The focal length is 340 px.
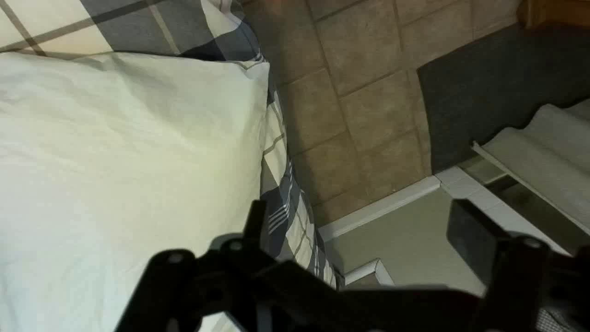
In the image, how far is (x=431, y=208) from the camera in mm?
1586

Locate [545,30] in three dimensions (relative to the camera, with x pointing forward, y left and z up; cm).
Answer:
(142.2, -104.3, 57.8)

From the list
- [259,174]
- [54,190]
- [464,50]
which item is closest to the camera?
[54,190]

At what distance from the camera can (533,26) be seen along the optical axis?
1337mm

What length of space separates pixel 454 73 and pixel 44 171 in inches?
58.00

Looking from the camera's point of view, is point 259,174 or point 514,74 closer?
point 259,174

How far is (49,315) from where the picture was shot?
0.60 metres

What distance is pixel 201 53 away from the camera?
48.6cm

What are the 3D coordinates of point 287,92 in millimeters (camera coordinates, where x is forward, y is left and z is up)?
(1315, 36, 295)

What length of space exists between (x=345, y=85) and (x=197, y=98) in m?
0.96

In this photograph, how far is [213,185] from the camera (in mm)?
547

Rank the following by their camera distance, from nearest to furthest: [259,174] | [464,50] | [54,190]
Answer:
1. [54,190]
2. [259,174]
3. [464,50]

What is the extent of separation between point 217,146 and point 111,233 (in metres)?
0.21

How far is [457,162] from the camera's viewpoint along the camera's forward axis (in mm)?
1721

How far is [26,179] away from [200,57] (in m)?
0.29

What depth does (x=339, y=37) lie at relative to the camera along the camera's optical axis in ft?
4.11

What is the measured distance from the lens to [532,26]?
1.34 m

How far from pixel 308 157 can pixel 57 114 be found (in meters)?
1.11

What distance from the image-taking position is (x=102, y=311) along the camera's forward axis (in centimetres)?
61.0

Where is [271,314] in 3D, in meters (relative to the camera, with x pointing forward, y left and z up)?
(0.096, 0.007, -0.042)

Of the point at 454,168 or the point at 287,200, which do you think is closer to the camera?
the point at 287,200

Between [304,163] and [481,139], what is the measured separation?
90.6 cm

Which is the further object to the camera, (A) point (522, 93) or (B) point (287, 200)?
(A) point (522, 93)
